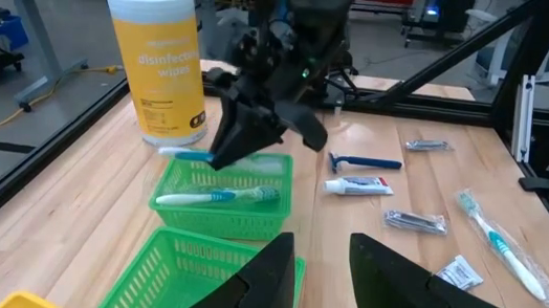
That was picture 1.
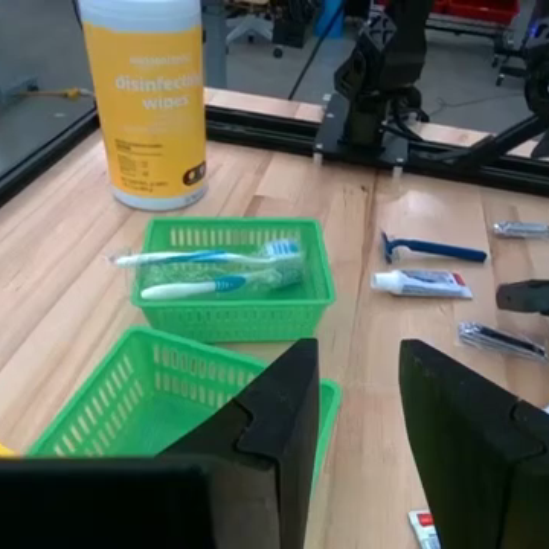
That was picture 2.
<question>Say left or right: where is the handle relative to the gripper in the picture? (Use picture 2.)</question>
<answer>right</answer>
